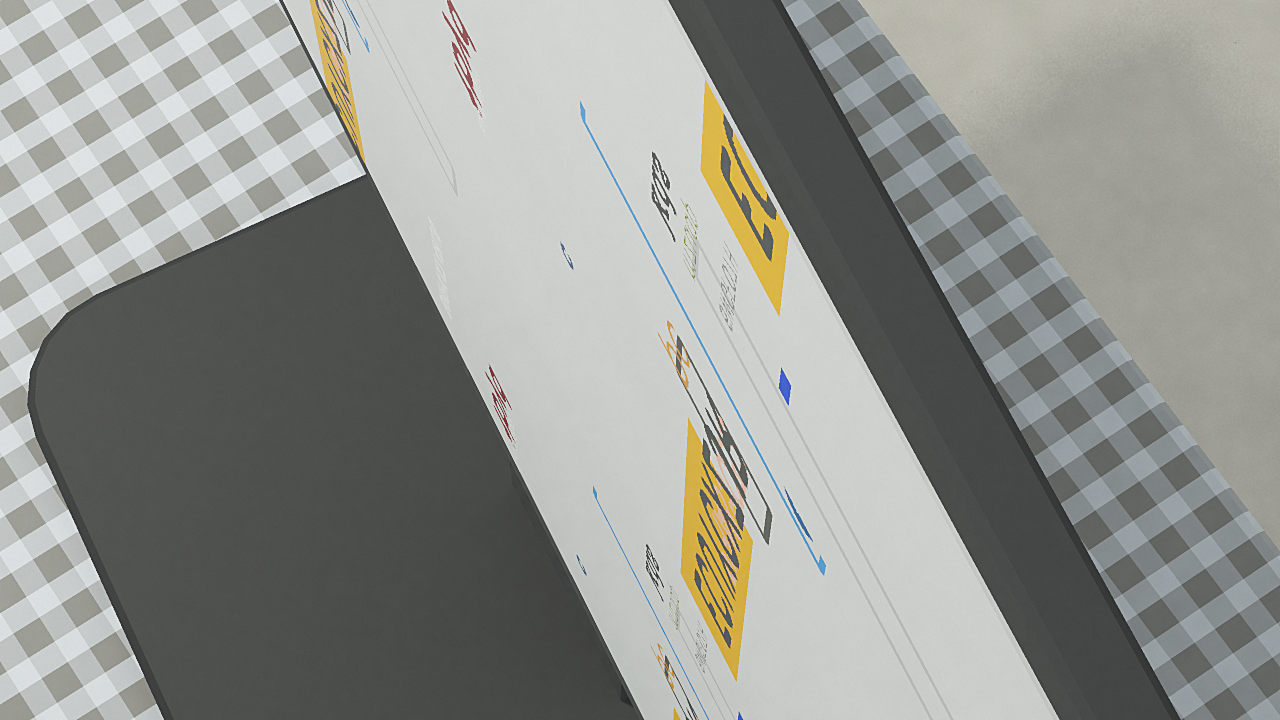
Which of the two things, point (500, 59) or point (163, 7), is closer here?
point (500, 59)

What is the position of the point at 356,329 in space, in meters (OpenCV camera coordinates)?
(-0.064, -0.007, 0.773)

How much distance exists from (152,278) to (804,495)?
1.362ft

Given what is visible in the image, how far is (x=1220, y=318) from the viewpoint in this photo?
1.510 meters

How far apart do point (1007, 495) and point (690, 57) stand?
0.057 meters

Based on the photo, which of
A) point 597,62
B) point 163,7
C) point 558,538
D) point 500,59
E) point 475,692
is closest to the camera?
point 597,62

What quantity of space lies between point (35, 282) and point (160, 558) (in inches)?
3.03

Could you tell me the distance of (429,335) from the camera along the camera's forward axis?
0.773 m

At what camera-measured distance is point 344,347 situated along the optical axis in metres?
0.772

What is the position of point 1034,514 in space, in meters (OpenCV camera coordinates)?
(0.036, 0.014, 0.314)

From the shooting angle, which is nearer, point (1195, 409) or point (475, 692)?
point (475, 692)

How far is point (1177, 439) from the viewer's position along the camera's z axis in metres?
0.776

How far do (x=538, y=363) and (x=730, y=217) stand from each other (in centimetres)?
19.6

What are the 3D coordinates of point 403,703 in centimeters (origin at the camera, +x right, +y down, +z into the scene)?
(-5.1, 7.4, 74.4)

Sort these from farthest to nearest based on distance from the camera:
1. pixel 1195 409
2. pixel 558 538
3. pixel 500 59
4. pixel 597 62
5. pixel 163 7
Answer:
pixel 1195 409 > pixel 163 7 > pixel 558 538 > pixel 500 59 > pixel 597 62

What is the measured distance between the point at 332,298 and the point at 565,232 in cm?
31.7

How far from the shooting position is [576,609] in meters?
0.749

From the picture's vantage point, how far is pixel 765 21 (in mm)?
330

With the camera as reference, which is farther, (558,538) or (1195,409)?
(1195,409)

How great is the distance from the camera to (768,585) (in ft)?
1.422

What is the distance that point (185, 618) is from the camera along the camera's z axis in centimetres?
75.1

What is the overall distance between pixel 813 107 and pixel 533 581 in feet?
1.425

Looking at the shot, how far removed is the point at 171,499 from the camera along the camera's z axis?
760 millimetres
